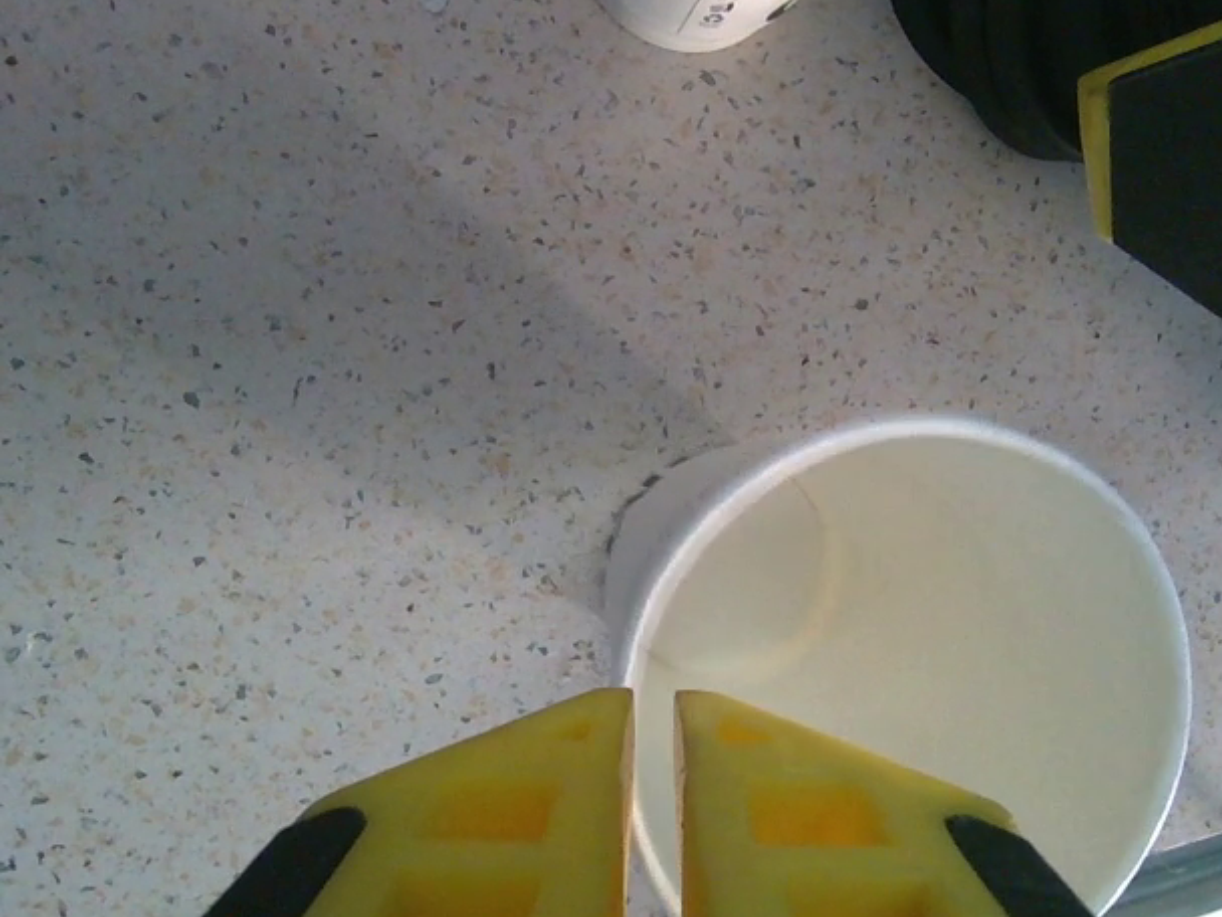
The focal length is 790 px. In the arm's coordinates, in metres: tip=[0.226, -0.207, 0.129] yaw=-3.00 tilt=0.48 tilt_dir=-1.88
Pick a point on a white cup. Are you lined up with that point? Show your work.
White cup: at (931, 592)
Where the gripper would land: (558, 555)
Offset right in the image ≈ 0.071 m
Offset up in the image ≈ 0.001 m
Image right, in the arm's axes = (cos(yaw), sin(yaw)) = (cos(-3.00), sin(-3.00)) = (-0.990, -0.141)
Image up, in the arm's axes = (-sin(yaw), cos(yaw)) = (0.141, -0.990)
Move = offset right × image right + offset up × image up = 0.071 × (-0.990, -0.141) + 0.001 × (0.141, -0.990) = (-0.070, -0.011) m
New position = tip + move = (0.226, -0.207) + (-0.070, -0.011) = (0.156, -0.218) m
Distance to move = √((-0.070)² + (-0.011)²) = 0.071 m
Lined up (within 0.02 m)? 0.071 ≥ 0.02, so no
